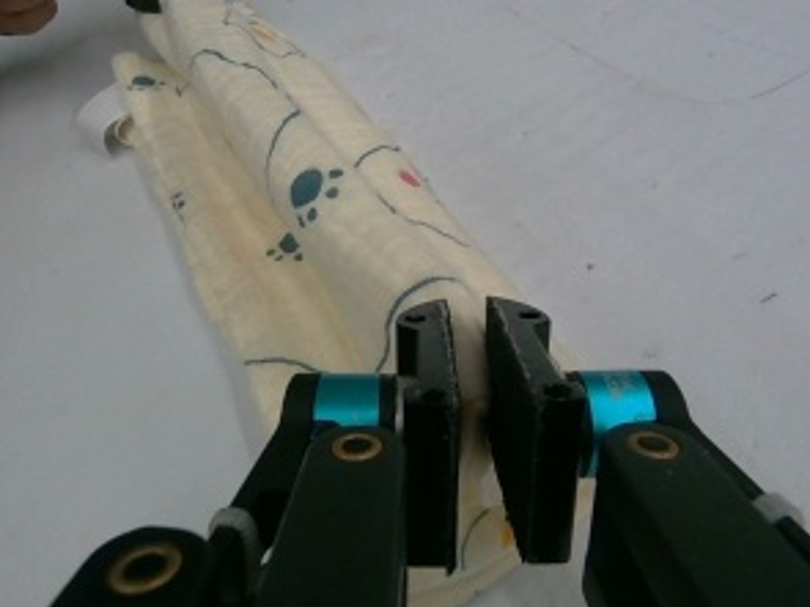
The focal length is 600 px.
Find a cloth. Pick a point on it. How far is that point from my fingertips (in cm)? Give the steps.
Where the fingertips would meet: at (452, 363), depth ≈ 11.2 cm
Cloth: at (322, 240), depth ≈ 16.0 cm
Ahead = object depth - fingertip depth = 16.0 - 11.2 = 4.8 cm
Right of the fingertips ≈ -3.1 cm
Down from the fingertips ≈ -3.0 cm
Total distance = √(ahead² + right² + down²) = √(4.8² + (-3.1)² + (-3.0)²) = 6.5 cm
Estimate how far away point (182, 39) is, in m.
0.24
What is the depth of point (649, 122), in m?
0.19
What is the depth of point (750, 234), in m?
0.16
